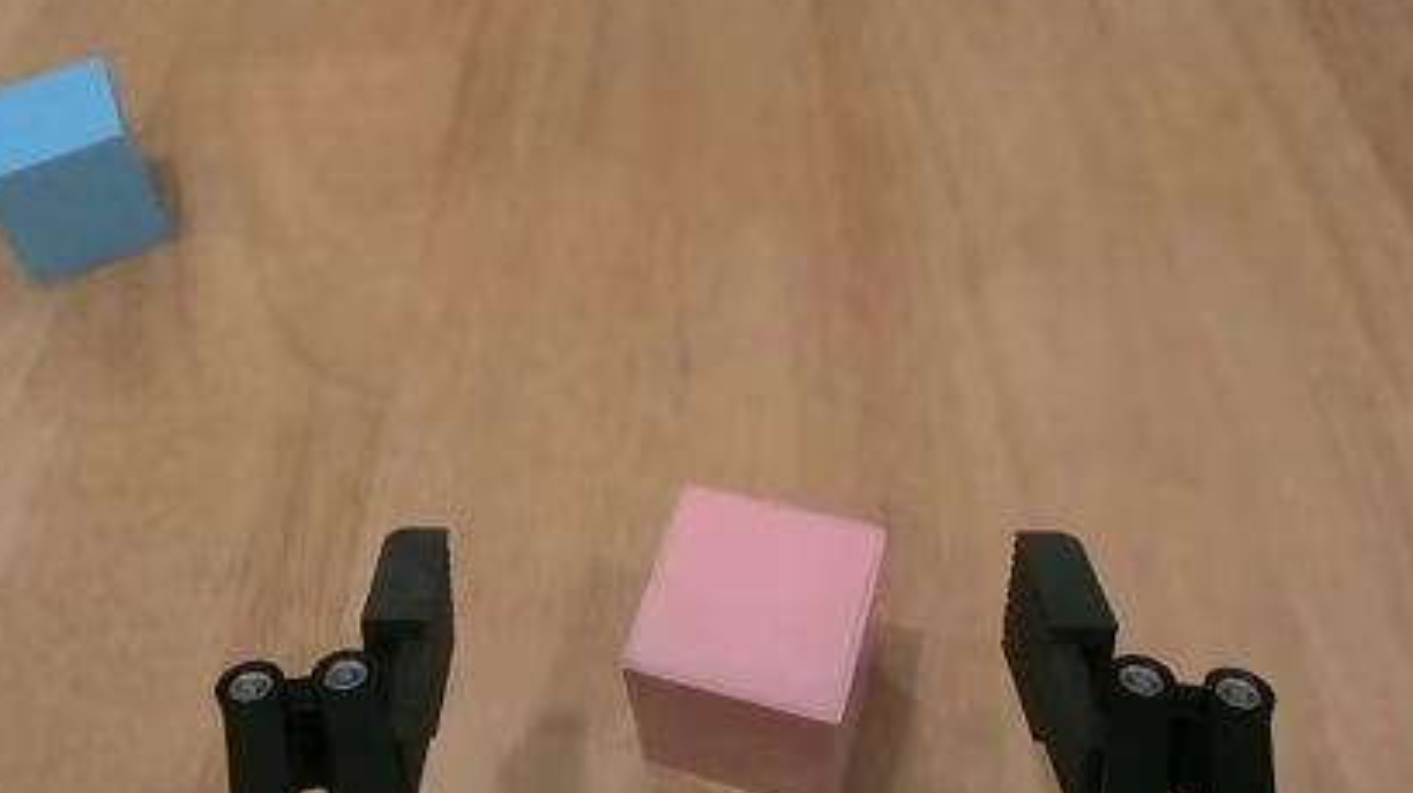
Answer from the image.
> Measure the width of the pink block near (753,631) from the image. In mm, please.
31 millimetres.
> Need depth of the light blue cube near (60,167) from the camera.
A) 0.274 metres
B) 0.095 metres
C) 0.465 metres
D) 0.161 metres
A)
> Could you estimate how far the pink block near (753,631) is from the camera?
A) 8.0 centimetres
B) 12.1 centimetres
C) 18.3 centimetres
C)
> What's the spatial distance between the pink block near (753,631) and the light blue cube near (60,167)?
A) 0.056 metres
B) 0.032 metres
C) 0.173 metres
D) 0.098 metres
C)
